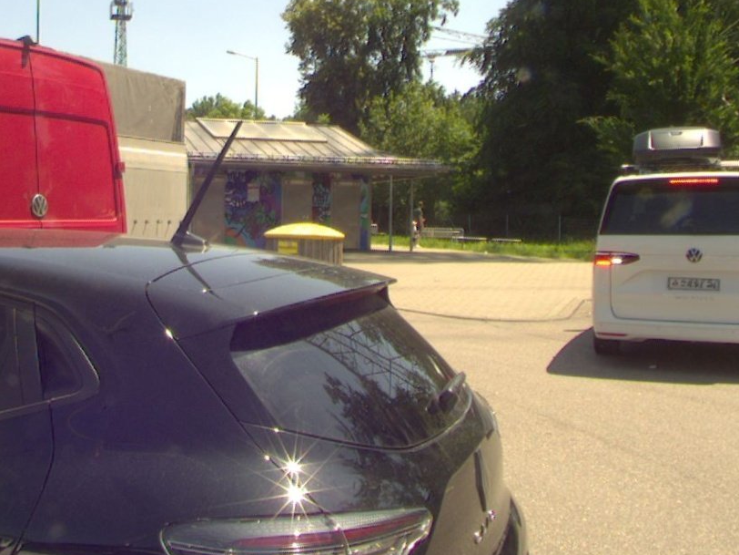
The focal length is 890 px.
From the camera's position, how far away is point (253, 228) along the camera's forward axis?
1157 inches

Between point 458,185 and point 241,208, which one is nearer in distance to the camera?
point 241,208

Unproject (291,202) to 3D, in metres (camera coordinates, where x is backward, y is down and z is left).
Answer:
(-29.97, -2.42, 2.55)

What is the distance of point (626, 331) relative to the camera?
30.7 ft

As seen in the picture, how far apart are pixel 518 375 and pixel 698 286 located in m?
1.87

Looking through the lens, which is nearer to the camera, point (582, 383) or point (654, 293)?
point (582, 383)

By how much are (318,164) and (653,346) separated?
18.2 metres

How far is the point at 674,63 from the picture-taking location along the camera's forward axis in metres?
33.7

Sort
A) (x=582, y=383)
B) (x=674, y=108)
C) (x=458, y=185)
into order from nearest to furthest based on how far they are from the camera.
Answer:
1. (x=582, y=383)
2. (x=674, y=108)
3. (x=458, y=185)

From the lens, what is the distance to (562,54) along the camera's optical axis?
167 feet

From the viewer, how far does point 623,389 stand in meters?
8.42

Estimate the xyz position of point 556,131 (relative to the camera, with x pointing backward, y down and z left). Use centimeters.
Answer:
(-5121, -771, -999)

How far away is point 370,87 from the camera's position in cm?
6877

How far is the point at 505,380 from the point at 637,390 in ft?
3.55

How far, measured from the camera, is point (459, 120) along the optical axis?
245 feet

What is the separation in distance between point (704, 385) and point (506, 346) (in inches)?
101

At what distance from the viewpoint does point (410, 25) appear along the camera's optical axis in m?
64.0

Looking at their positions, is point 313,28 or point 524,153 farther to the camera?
point 313,28

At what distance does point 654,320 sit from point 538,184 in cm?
4838

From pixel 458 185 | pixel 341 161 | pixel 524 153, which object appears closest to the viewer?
pixel 341 161

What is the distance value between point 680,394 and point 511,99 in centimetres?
4616

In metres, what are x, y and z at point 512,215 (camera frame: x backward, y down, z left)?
(-58.96, -3.86, -8.81)

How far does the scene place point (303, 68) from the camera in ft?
222
